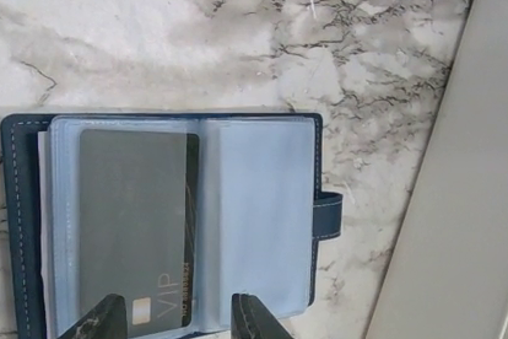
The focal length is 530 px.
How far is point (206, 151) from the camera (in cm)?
22.7
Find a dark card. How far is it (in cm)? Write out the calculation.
Location: (139, 165)
Edge pixels: (131, 337), (139, 132)
Span in pixels = sqrt((139 - 131)^2 + (337 - 132)^2) = 205 px
Physical span: about 8.4 cm
Depth = focal length * physical span / span in pixels = 530 * 8.4 / 205 = 21.7 cm
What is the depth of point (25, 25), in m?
0.19
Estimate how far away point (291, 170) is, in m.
0.25
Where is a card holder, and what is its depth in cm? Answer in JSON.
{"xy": [265, 210], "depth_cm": 24.7}
